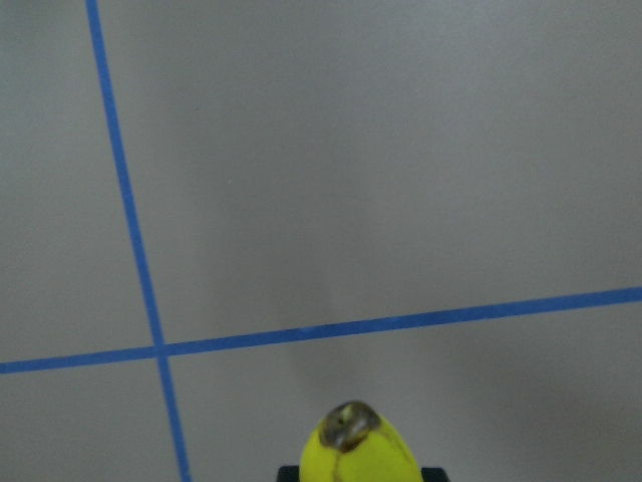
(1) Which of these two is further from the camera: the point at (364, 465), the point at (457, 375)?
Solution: The point at (457, 375)
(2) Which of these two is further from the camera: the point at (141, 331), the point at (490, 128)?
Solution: The point at (141, 331)
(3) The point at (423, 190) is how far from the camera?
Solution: Approx. 0.334 meters
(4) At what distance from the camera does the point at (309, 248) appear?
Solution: Approx. 0.352 meters
